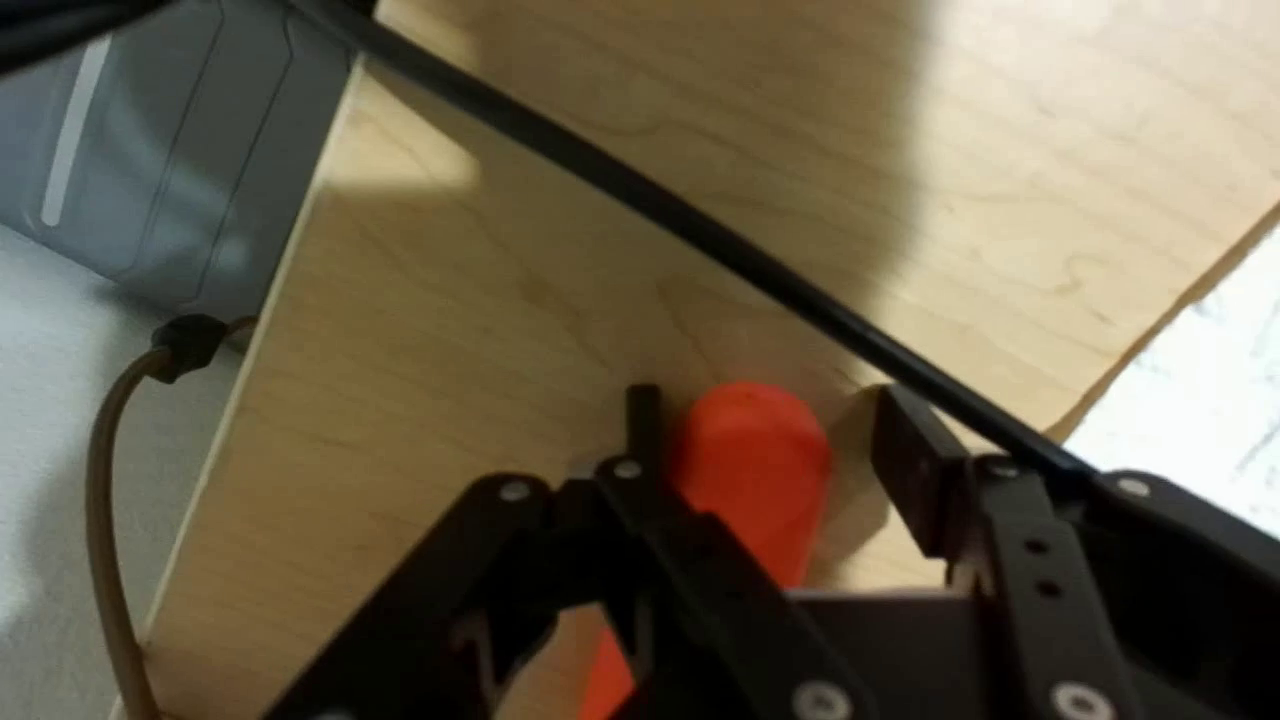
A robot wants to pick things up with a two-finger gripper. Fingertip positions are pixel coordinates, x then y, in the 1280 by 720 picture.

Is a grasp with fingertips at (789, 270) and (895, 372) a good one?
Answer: No

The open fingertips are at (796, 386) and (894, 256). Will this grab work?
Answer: Yes

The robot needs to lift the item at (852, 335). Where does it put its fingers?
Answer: [[720, 326], [796, 199]]

